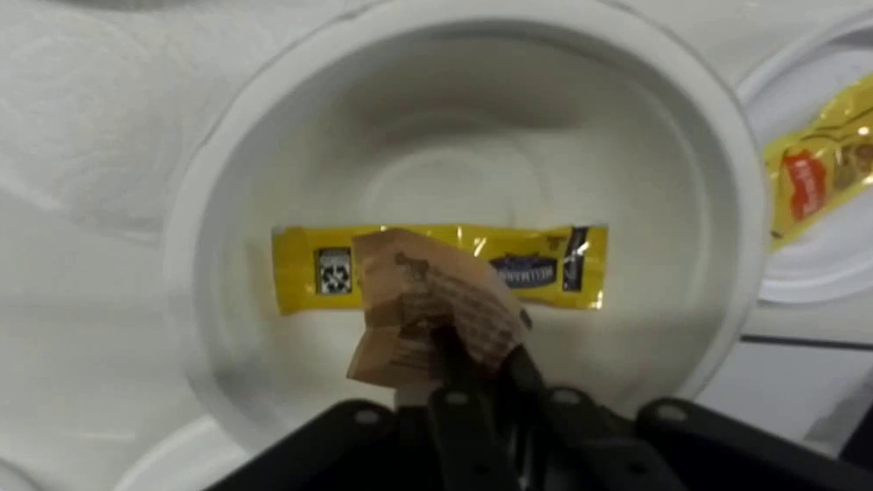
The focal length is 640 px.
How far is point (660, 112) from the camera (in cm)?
17.3
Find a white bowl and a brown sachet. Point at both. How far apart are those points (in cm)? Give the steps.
White bowl: pixel (492, 104), depth ≈ 18.6 cm
Brown sachet: pixel (433, 287), depth ≈ 15.5 cm
Difference in the image plane ≈ 5.7 cm
Depth difference = 18.6 − 15.5 = 3.1 cm
Total distance = √(difference in the image plane² + depth difference²) = √(5.7² + 3.1²) = 6.5 cm
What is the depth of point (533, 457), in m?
0.128
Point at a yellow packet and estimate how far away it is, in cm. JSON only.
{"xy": [829, 160], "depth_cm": 19.6}
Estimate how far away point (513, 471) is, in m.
0.098
